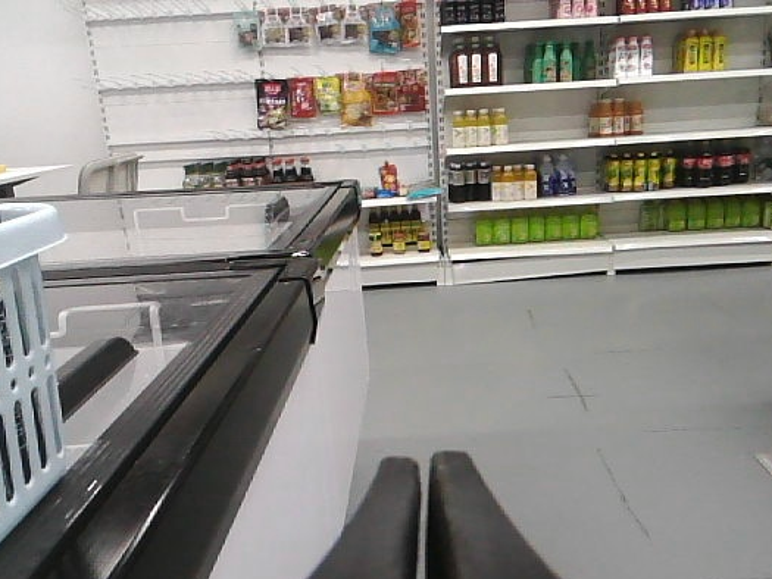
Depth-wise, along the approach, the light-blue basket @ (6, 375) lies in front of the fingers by 218 millimetres.
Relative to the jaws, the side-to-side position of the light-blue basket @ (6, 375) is 197 millimetres to the left.
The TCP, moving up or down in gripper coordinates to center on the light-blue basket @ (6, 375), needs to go 81 millimetres down.
